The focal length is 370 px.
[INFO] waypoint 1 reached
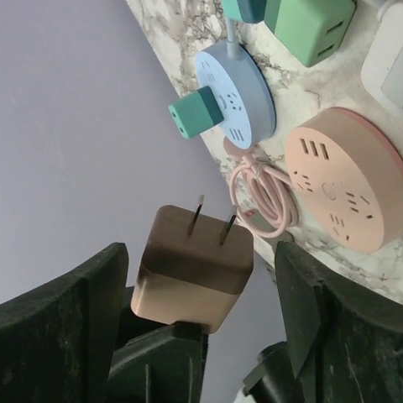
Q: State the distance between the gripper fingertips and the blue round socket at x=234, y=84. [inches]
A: 8.4 in
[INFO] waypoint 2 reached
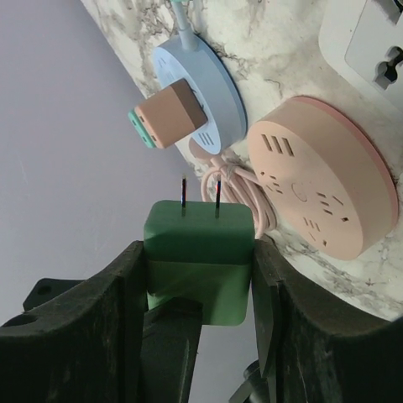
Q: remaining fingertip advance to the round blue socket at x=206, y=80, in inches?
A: 6.8 in
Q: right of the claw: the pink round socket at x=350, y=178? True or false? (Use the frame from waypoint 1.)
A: true
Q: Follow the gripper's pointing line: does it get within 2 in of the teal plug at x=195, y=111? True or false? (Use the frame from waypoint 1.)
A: false
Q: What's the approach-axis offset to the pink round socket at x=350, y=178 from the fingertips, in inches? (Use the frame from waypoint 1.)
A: 3.2 in
